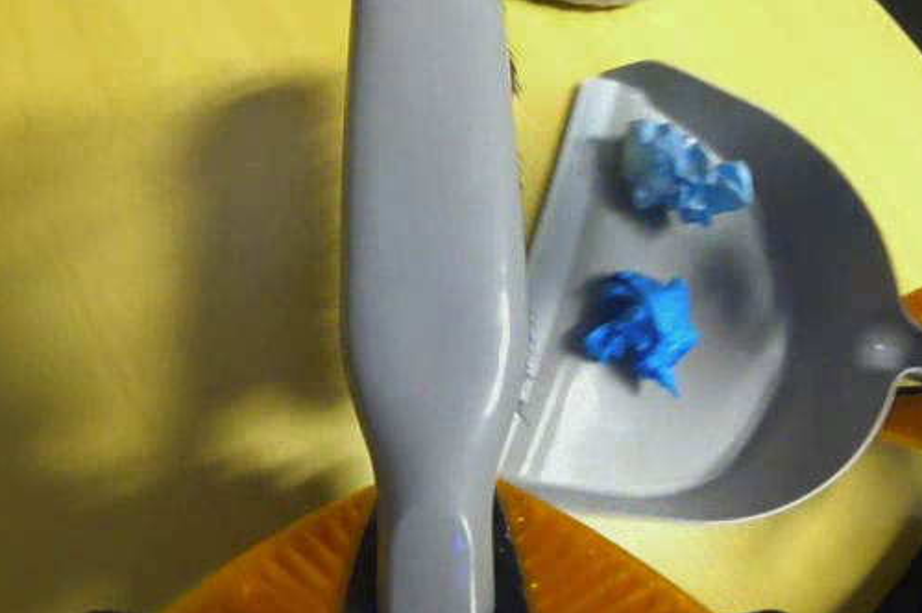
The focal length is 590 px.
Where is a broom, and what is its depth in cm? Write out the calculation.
Location: (422, 239)
Edges: (355, 397), (512, 397)
Apparent size = 512 - 355 = 157 px
Real size ~ 3.0 cm
Distance = focal length * real size / apparent size = 590 * 3.0 / 157 = 11.3 cm
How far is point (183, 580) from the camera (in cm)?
16.6
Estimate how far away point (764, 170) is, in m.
0.265
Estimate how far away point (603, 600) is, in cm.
8.4
